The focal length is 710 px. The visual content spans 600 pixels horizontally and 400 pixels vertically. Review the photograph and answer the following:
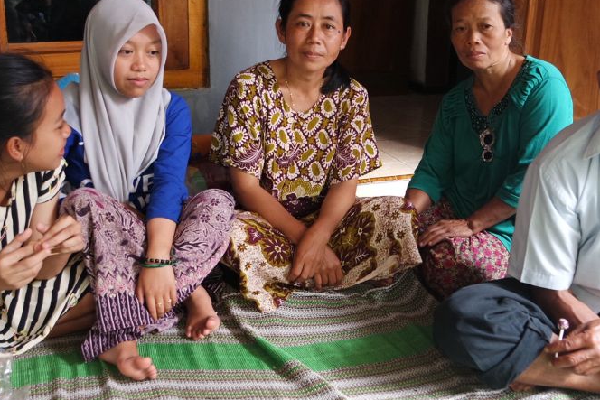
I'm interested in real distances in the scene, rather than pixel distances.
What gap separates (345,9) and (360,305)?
91 centimetres

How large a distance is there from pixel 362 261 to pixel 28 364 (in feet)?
3.17

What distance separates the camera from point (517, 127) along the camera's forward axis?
6.93 feet

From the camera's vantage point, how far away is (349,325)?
78.8 inches

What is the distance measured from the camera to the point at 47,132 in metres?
1.58

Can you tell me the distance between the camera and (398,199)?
2.18 m

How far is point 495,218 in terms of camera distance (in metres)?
2.10

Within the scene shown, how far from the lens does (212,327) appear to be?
1859 millimetres

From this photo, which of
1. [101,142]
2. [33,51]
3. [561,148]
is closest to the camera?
[561,148]

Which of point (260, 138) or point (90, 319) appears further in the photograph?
point (260, 138)

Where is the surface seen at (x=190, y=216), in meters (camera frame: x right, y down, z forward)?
(-0.30, 0.04, 1.96)

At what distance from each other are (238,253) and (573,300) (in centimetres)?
90

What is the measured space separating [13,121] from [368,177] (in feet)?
6.76

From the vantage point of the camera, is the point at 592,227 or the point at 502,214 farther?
the point at 502,214

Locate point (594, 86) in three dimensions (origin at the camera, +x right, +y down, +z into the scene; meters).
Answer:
(1.41, -0.54, 3.40)

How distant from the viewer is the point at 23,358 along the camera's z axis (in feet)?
5.78

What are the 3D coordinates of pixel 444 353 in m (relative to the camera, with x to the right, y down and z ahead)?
(0.37, 0.40, 1.83)

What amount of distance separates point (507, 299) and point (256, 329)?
68 cm

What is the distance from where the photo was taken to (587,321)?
1557 mm

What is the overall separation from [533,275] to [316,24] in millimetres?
973

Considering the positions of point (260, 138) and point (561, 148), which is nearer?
point (561, 148)

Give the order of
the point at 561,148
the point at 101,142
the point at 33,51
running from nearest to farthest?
the point at 561,148
the point at 101,142
the point at 33,51

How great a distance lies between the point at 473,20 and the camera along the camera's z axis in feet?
6.76
